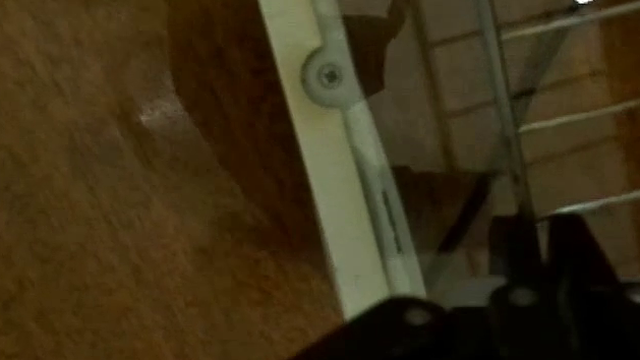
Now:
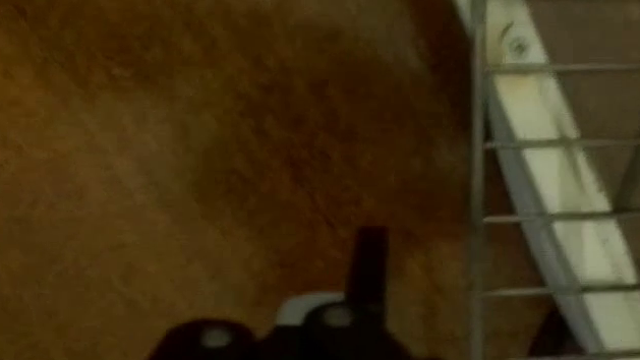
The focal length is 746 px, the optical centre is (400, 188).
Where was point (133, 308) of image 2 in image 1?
out of view
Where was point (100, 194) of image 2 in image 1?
out of view
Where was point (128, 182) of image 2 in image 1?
out of view
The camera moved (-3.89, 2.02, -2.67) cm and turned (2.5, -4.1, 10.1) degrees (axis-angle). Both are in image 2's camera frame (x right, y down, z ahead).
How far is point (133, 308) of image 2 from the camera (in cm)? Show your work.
Same point in image 1: out of view, so can't triangulate
Depth ≈ 24.3 cm
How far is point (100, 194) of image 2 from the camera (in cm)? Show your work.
Same point in image 1: out of view, so can't triangulate
Depth ≈ 23.8 cm
